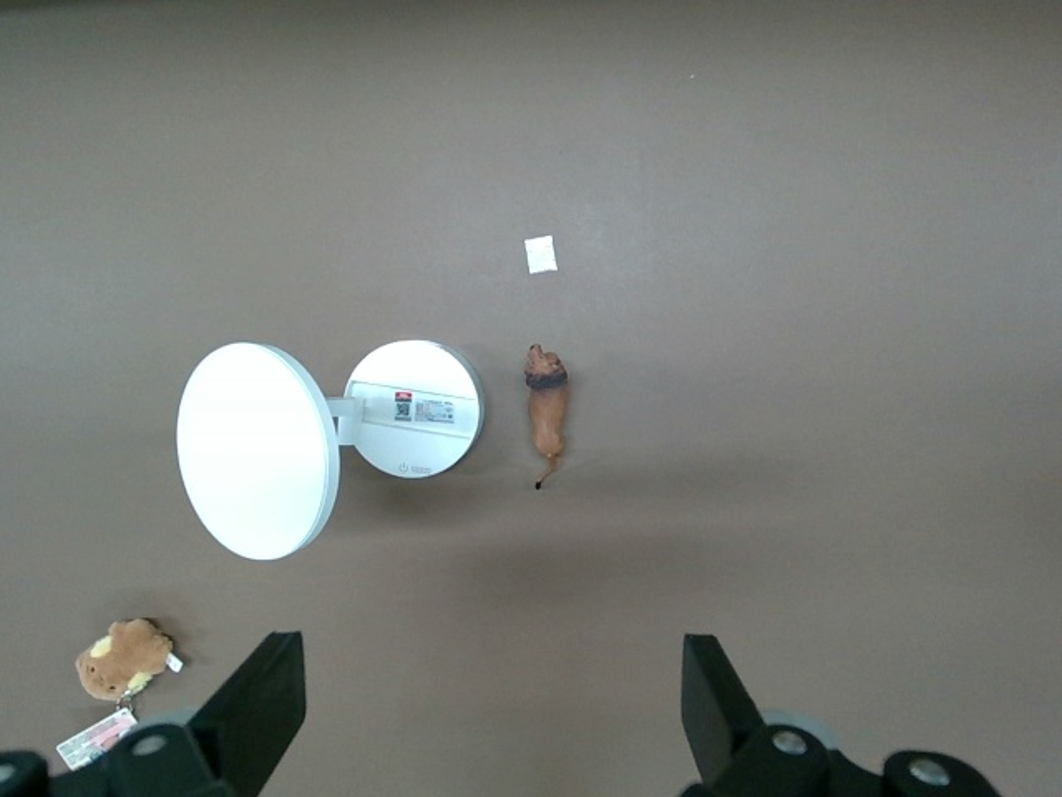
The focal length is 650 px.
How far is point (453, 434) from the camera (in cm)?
54.8
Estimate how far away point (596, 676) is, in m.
0.59
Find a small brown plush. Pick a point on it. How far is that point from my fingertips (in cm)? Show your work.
Where the fingertips would meet: at (495, 649), depth: about 16.4 cm
Small brown plush: at (116, 668), depth: about 58.3 cm
Ahead = object depth - fingertip depth = 58.3 - 16.4 = 41.9 cm
Right of the fingertips: about -37.3 cm
Down from the fingertips: about 17.8 cm
Total distance = sqrt(ahead^2 + right^2 + down^2) = sqrt(41.9^2 + (-37.3)^2 + 17.8^2) = 58.9 cm
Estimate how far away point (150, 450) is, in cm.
59.5
